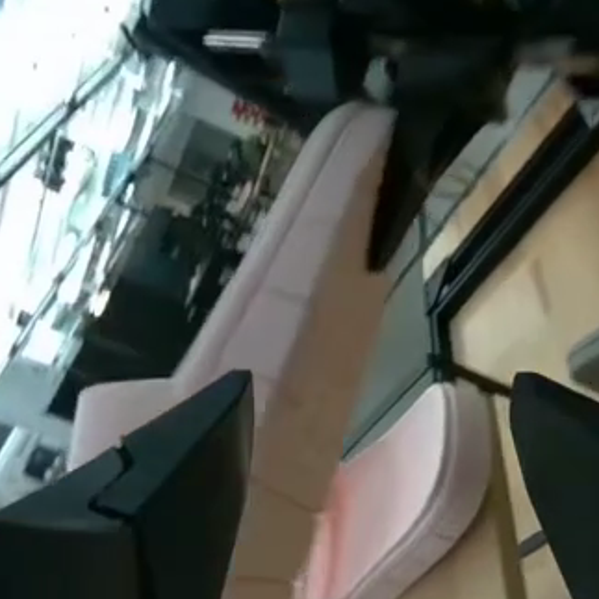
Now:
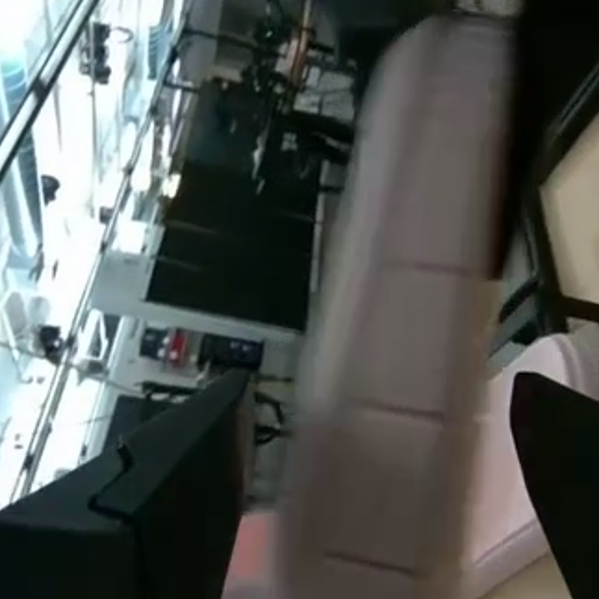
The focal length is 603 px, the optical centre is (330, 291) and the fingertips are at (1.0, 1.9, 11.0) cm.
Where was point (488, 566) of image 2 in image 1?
[362, 595]
